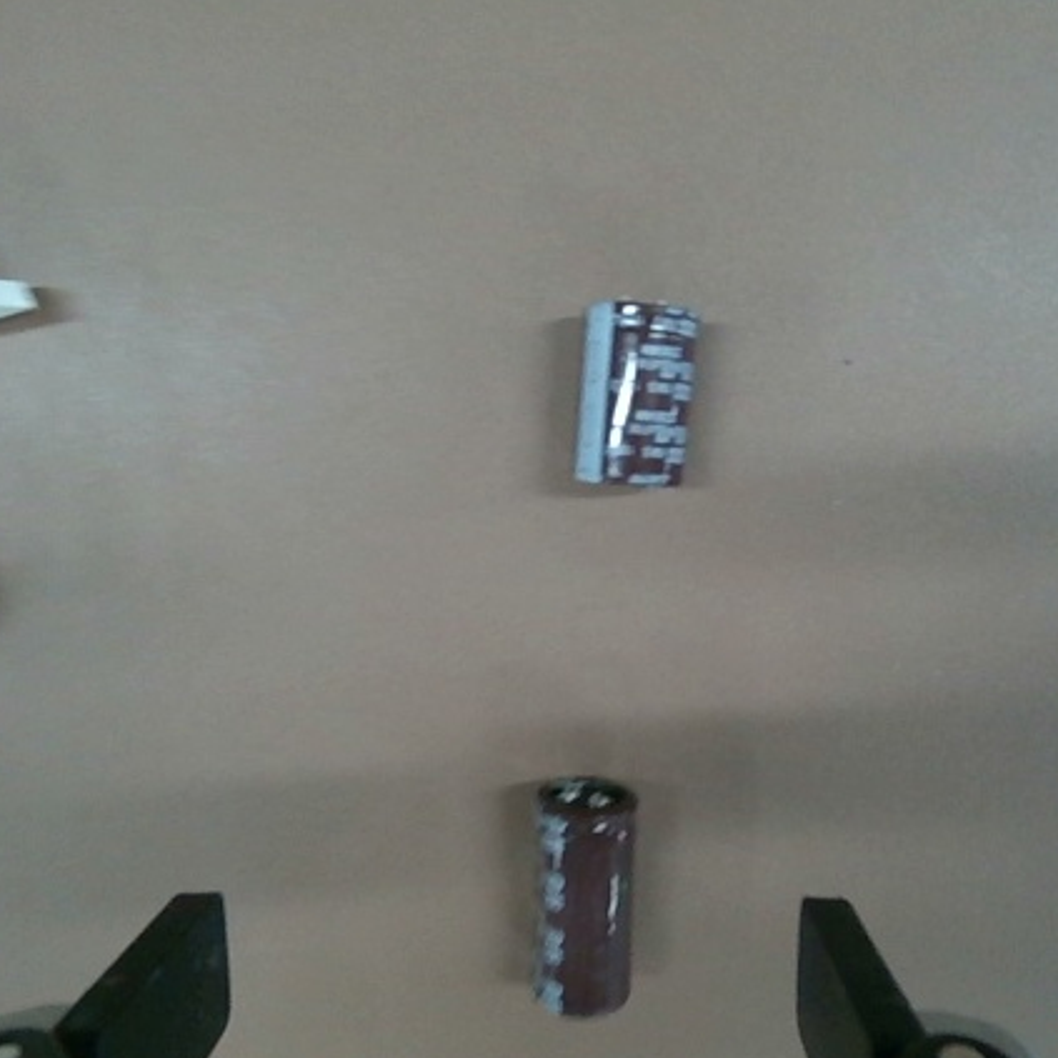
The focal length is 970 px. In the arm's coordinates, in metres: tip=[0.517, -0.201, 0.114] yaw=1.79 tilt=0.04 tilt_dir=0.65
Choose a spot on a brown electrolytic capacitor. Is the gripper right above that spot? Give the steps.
Brown electrolytic capacitor: at (584, 811)
Where the gripper would land: (532, 741)
Offset right in the picture ~ 0.015 m
Offset up in the picture ~ -0.012 m
Picture right, in the arm's axes = (cos(yaw), sin(yaw)) = (cos(1.79), sin(1.79)) = (-0.217, 0.976)
Picture up, in the arm's axes = (-sin(yaw), cos(yaw)) = (-0.976, -0.217)
Move = offset right * picture right + offset up * picture up = 0.015 * (-0.217, 0.976) + (-0.012) * (-0.976, -0.217) = (0.008, 0.017) m
Goal = tip + move = (0.517, -0.201) + (0.008, 0.017) = (0.525, -0.184) m
Distance to move = sqrt(0.008**2 + 0.017**2) = 0.019 m
Lined up (within 0.02 m)? 0.019 < 0.02, so yes
